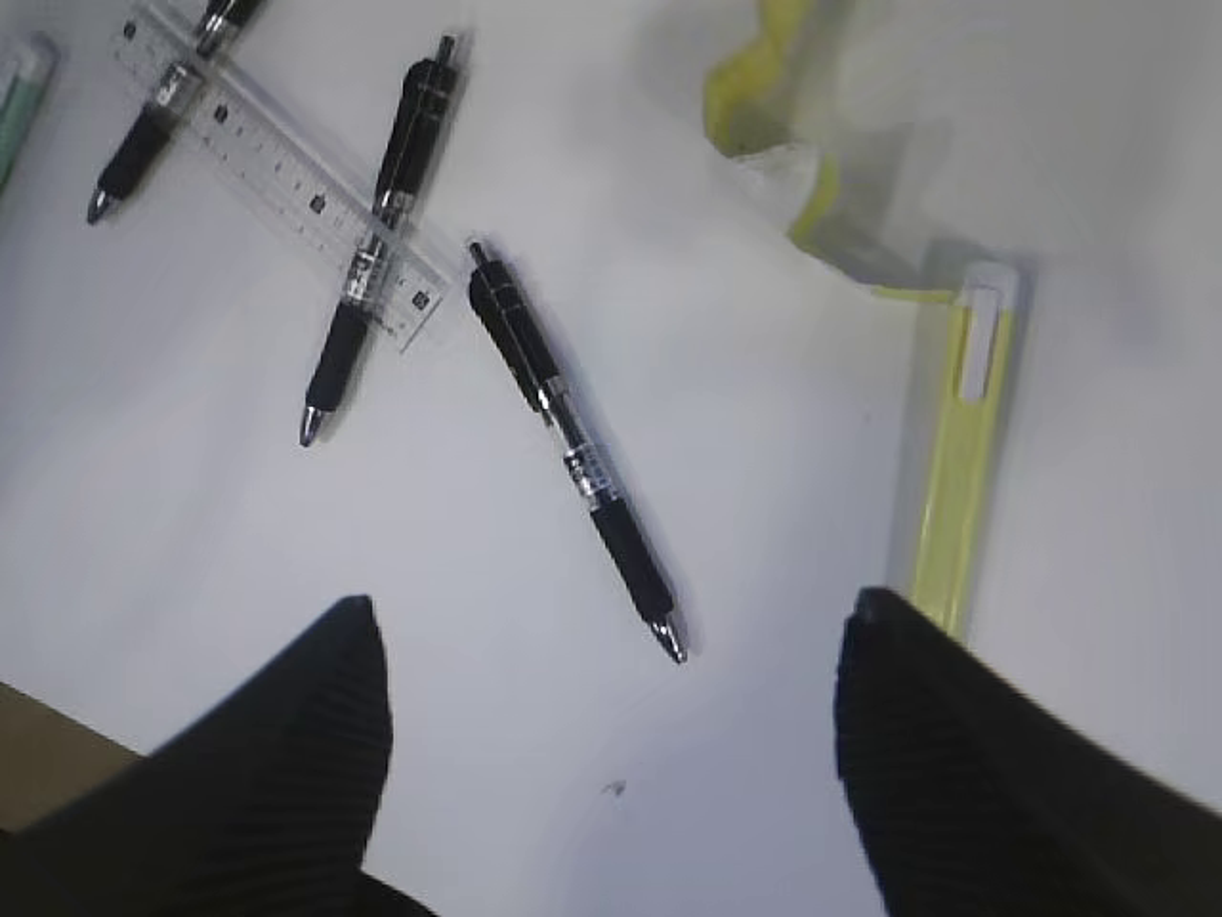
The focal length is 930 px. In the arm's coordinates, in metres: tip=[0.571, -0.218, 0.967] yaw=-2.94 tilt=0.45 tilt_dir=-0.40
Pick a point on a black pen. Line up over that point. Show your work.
Black pen: pixel (499, 300)
Going straight down, the gripper lands at: (805, 412)
Offset right in the image ≈ -0.097 m
Offset up in the image ≈ 0.032 m
Image right, in the arm's axes = (cos(yaw), sin(yaw)) = (cos(-2.94), sin(-2.94)) = (-0.980, -0.200)
Image up, in the arm's axes = (-sin(yaw), cos(yaw)) = (0.200, -0.980)
Move = offset right · image right + offset up · image up = -0.097 · (-0.980, -0.200) + 0.032 · (0.200, -0.980) = (0.101, -0.012) m
Target = tip + move = (0.571, -0.218) + (0.101, -0.012) = (0.672, -0.230) m
Length of the move = √(0.101² + (-0.012)²) = 0.102 m
Lined up already (within 0.02 m)? 0.102 ≥ 0.02, so no
